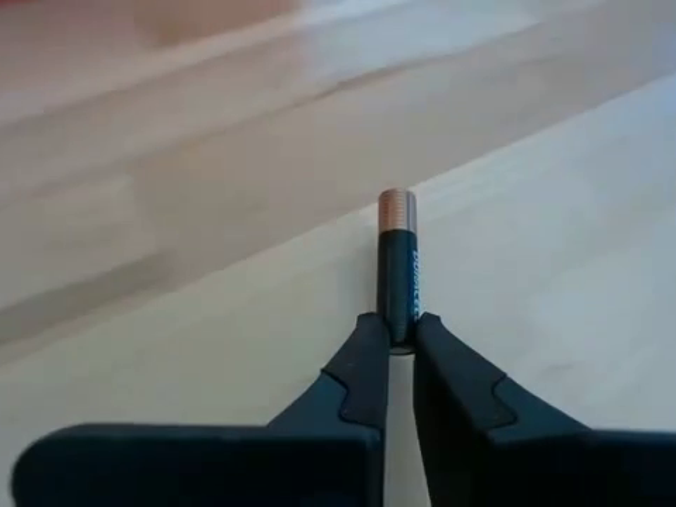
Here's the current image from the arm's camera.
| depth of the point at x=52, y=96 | 15.0 centimeters |
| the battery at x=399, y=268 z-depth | 10.9 centimeters |
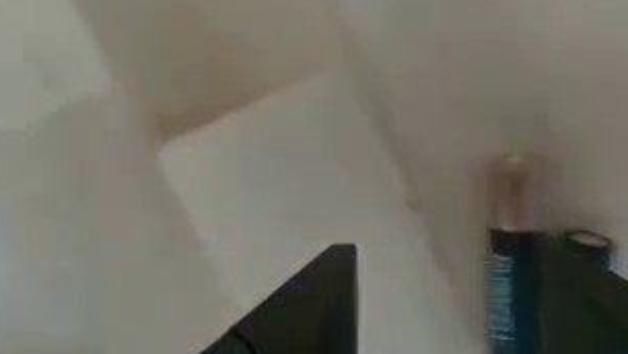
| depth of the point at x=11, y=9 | 15.3 centimeters |
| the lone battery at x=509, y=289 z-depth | 14.0 centimeters |
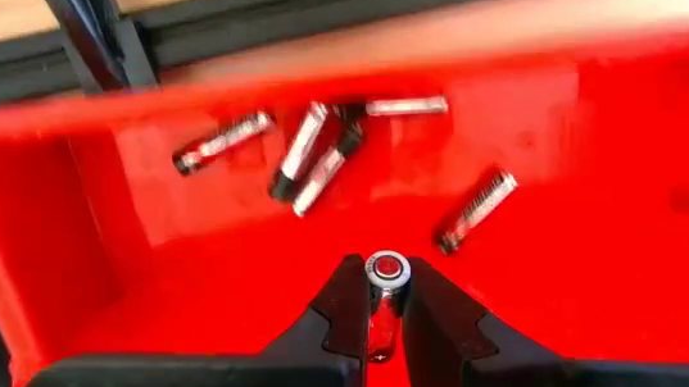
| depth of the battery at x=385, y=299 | 9.3 centimeters |
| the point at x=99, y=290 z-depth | 16.1 centimeters |
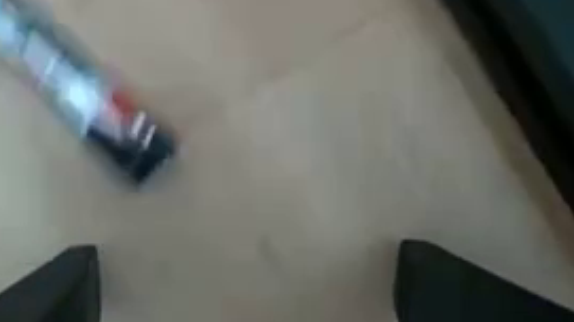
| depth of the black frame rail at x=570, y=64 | 10.9 centimeters |
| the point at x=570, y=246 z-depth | 12.2 centimeters |
